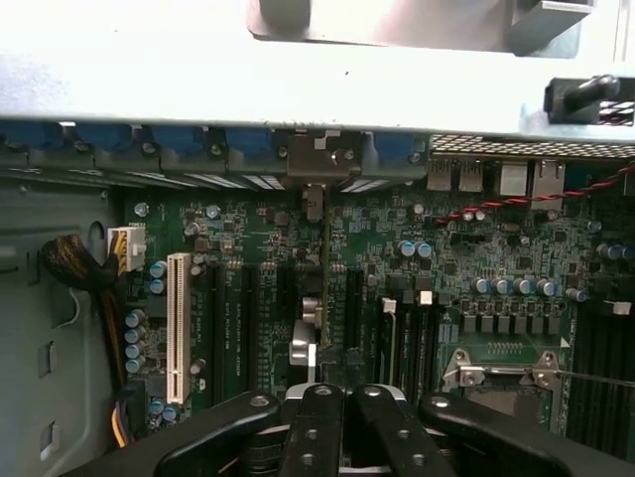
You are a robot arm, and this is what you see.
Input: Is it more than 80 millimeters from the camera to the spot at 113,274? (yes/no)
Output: yes
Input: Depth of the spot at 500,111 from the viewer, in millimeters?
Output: ~80 millimeters
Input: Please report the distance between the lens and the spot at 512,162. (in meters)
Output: ~0.203 meters
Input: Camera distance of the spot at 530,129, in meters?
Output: ~0.081 meters
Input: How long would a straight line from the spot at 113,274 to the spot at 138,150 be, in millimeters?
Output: ~87 millimeters
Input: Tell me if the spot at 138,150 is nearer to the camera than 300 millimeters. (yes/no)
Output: yes
